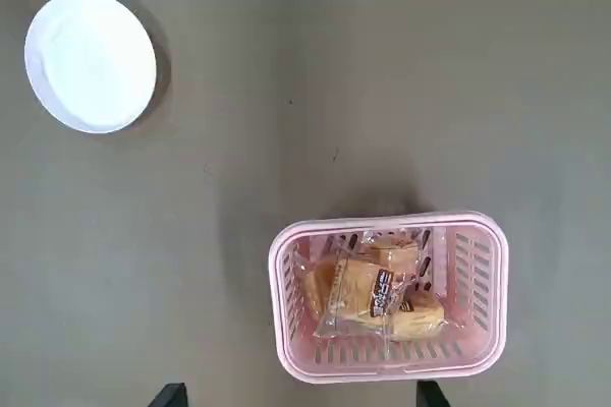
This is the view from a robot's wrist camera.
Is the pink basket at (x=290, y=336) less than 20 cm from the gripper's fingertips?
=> no
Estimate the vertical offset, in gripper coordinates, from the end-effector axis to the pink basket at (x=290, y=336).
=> 9.5 cm down
